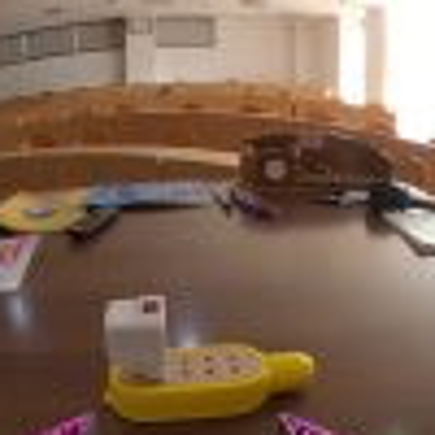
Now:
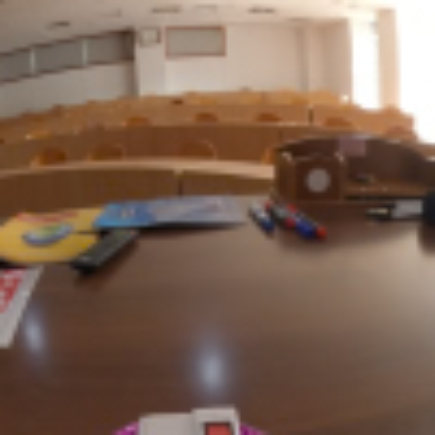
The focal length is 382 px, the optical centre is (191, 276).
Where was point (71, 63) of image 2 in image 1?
[62, 49]
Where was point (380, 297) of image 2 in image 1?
[309, 262]
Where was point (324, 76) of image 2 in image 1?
[311, 69]
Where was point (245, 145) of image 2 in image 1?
[228, 136]
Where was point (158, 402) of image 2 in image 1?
hidden
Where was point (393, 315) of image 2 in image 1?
[317, 275]
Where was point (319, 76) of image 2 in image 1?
[307, 69]
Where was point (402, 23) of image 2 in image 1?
[391, 22]
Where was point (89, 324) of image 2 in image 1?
[79, 275]
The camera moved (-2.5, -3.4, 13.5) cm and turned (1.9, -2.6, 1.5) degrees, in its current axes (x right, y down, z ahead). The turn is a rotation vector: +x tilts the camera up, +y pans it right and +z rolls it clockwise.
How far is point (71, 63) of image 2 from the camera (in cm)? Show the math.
Same point in image 1: (62, 49)
Lens distortion: too large to triangulate
Depth by eye ≈ 633.9 cm
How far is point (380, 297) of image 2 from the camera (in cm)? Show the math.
Same point in image 1: (309, 262)
Lens distortion: too large to triangulate
Depth by eye ≈ 42.7 cm
